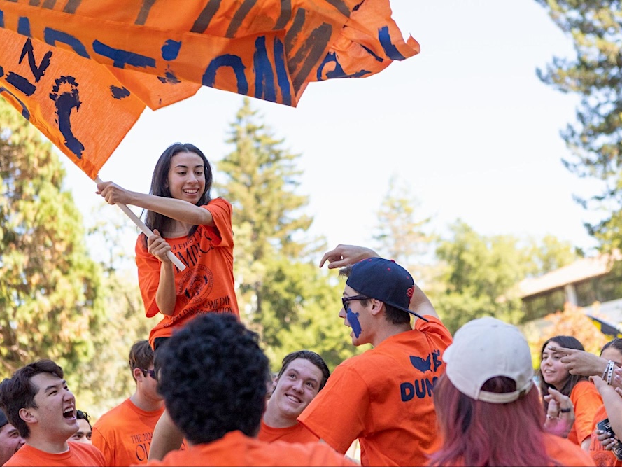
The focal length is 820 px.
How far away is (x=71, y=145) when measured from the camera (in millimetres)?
5001

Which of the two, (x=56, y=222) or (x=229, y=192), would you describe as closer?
(x=56, y=222)

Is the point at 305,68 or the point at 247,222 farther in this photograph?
the point at 247,222

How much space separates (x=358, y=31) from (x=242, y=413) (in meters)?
2.99

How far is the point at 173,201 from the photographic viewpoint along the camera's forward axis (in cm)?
480

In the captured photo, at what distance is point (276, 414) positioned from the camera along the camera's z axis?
228 inches

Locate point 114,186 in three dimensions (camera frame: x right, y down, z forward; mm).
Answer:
(-1101, -263, 4593)

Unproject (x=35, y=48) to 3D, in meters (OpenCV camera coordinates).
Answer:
(-1.73, -1.16, 5.16)

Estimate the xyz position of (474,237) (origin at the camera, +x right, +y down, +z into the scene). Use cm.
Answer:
(1265, 27, 6375)

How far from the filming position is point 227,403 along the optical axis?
264 centimetres

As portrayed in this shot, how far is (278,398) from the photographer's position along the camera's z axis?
229 inches

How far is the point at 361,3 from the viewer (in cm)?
490

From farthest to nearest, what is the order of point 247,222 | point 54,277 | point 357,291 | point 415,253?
point 415,253 → point 247,222 → point 54,277 → point 357,291

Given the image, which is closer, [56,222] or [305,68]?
[305,68]

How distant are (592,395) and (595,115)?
2767 cm

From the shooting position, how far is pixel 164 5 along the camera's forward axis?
479cm

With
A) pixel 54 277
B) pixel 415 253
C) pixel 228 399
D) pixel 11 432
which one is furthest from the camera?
pixel 415 253

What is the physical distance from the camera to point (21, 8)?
4.55 m

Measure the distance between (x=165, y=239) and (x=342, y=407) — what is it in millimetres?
1781

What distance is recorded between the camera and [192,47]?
4.81 m

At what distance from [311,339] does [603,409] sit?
1641 inches

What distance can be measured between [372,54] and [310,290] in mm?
46596

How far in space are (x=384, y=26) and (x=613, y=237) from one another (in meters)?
22.7
